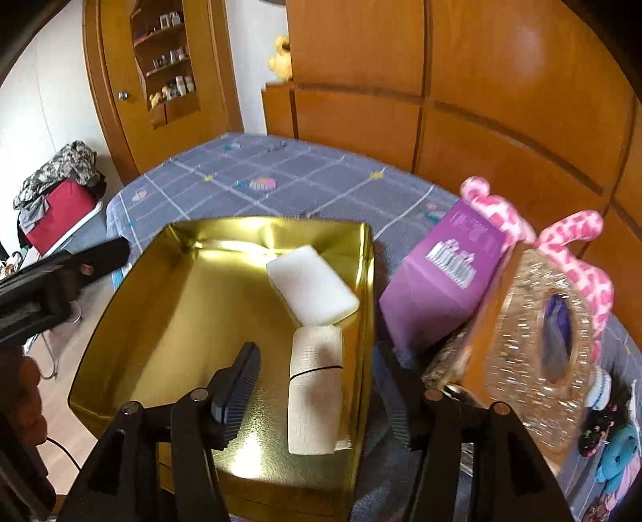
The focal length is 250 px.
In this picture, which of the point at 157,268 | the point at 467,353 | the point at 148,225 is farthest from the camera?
the point at 148,225

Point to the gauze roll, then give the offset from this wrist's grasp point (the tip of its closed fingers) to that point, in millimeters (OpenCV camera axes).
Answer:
(315, 386), offset (-1, 39, 37)

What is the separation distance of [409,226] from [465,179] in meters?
0.20

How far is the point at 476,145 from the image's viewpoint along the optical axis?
320 millimetres

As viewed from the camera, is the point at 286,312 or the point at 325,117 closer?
the point at 286,312

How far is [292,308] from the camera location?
0.24 meters

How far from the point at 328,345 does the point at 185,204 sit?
0.41 meters

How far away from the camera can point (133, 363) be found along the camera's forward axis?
210 millimetres

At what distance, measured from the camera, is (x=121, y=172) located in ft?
3.89

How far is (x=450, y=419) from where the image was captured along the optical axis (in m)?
0.06

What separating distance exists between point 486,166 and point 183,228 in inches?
19.98

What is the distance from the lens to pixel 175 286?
11.04 inches

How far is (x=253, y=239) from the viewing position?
299 mm

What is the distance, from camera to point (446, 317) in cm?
14.8

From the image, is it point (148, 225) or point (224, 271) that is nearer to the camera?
point (224, 271)

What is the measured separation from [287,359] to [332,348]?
0.168ft

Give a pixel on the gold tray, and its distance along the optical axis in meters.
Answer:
[161, 321], 0.246 meters

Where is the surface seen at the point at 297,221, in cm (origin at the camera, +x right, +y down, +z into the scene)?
(-2.1, -6.6, 27.2)

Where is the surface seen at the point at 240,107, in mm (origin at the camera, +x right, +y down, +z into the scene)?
(-591, -1348, 1519)
